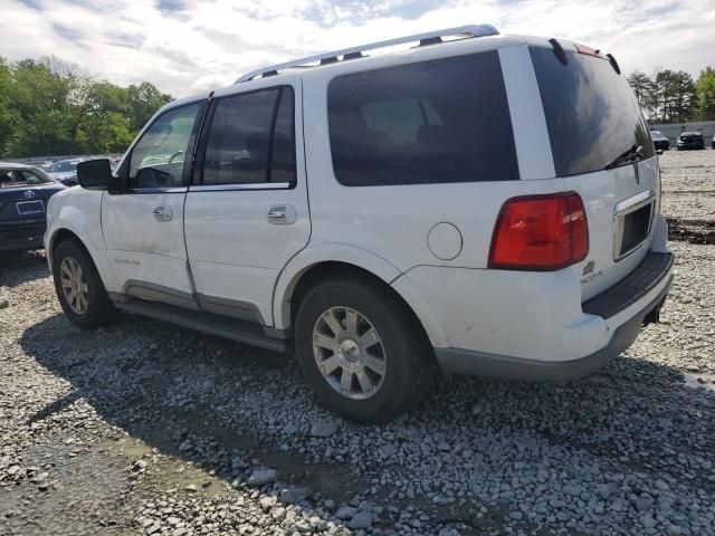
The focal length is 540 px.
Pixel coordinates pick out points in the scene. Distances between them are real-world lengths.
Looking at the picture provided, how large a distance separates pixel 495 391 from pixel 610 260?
114cm

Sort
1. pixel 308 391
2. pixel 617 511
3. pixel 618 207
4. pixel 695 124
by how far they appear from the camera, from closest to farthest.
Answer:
pixel 617 511, pixel 618 207, pixel 308 391, pixel 695 124

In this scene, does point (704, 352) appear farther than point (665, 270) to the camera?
Yes

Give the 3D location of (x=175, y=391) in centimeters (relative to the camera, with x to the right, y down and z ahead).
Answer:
(-127, 86, 380)

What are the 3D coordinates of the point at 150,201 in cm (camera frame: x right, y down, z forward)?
(-153, -49, 402)

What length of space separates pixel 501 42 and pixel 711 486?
2.23 m

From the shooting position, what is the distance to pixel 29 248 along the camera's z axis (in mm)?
7852

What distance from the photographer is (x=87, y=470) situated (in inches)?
116

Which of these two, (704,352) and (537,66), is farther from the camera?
(704,352)

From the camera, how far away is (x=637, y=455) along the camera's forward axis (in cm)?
271

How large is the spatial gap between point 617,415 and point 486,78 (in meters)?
1.99

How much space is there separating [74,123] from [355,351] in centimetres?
8248

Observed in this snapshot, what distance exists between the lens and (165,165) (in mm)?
4023

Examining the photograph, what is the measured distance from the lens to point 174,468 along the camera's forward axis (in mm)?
2922

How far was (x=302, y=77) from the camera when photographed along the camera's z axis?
320 centimetres

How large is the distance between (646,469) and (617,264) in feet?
3.33

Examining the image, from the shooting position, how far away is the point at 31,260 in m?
8.91

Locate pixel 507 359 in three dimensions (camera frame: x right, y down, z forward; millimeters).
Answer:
(706, 428, 2559)

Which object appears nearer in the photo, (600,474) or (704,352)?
(600,474)

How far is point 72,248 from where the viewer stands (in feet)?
16.3

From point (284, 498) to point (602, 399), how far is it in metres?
1.95

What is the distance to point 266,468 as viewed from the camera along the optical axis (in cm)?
285

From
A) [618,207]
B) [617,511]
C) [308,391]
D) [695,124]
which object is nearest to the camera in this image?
[617,511]
